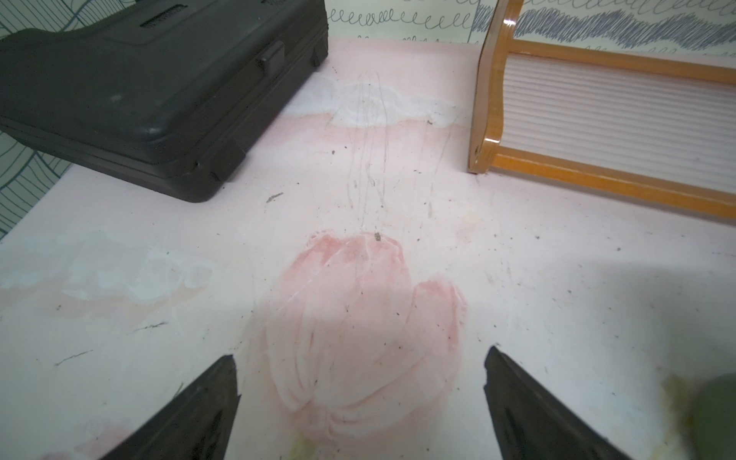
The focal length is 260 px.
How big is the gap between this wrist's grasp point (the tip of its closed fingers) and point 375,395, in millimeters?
43

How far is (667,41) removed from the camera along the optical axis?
33.0cm

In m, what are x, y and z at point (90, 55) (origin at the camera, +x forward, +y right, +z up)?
(0.177, -0.187, 0.108)

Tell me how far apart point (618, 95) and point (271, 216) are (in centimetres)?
33.1

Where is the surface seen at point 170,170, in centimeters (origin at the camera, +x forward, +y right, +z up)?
(15.8, -11.7, 3.1)

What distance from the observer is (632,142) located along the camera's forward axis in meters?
0.213

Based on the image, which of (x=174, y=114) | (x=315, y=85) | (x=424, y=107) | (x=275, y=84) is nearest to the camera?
(x=174, y=114)

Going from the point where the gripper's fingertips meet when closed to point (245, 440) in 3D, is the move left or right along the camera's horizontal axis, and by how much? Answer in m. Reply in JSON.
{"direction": "left", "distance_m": 0.054}

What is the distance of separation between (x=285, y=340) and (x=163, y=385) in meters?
0.061

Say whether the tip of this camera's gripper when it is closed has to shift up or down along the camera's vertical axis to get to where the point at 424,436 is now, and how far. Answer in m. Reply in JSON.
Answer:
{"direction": "down", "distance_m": 0.041}

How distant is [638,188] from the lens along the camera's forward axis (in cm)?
16.9

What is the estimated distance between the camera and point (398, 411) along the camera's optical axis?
0.123 m

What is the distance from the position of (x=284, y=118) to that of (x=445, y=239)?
0.178 m

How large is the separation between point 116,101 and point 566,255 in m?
0.285

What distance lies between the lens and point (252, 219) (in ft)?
0.597

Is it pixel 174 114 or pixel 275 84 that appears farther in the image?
pixel 275 84

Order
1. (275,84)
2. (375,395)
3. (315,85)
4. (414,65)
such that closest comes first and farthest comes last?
(375,395) → (275,84) → (315,85) → (414,65)

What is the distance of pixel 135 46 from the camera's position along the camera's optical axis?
0.183m

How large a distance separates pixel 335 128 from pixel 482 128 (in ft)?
0.400

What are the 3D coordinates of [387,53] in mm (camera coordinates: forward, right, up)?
(307, 30, 189)

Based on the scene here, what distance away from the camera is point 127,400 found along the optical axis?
0.126m

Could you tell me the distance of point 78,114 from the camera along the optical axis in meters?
0.149

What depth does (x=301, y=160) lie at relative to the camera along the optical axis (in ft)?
0.700

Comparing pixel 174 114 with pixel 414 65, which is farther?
pixel 414 65

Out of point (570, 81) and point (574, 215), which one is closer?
point (574, 215)

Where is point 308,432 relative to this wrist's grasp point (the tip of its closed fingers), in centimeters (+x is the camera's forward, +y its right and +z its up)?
(2.4, -2.5, -4.0)

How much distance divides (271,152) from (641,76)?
362 mm
